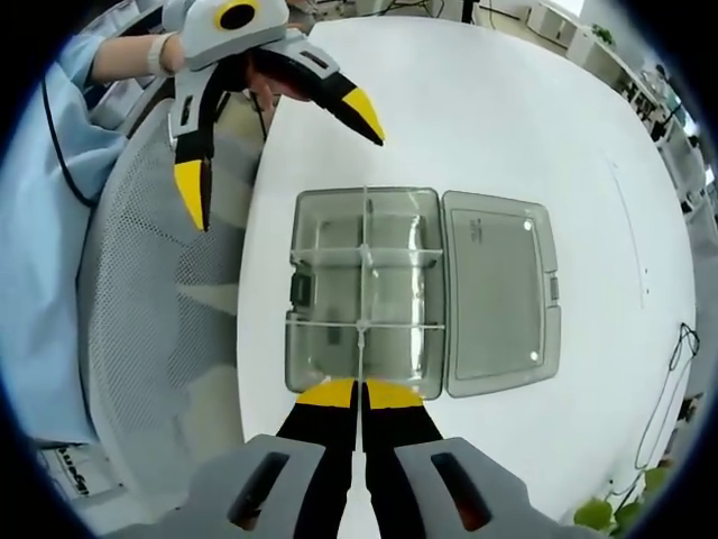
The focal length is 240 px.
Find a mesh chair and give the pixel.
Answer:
(168, 313)

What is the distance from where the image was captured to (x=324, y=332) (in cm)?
20.7

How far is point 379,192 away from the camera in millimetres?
180

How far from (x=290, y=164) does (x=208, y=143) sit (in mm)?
138

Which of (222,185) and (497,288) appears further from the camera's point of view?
(222,185)

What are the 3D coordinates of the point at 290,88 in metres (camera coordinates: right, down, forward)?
(-0.058, -0.156, 0.147)

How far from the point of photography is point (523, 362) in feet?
0.519

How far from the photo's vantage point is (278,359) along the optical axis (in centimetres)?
20.9

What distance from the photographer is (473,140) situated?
22.7cm

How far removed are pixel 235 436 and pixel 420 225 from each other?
311 millimetres

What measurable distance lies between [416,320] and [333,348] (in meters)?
0.077

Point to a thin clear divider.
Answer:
(361, 349)

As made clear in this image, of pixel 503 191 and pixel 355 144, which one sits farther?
pixel 355 144

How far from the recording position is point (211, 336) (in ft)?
0.770

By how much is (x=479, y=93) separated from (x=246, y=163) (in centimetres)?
34.6

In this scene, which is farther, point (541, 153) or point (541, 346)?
point (541, 153)

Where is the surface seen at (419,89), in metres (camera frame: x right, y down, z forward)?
(0.084, -0.261, 0.252)

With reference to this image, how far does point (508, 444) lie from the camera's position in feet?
0.534

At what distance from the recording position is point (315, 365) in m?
0.203
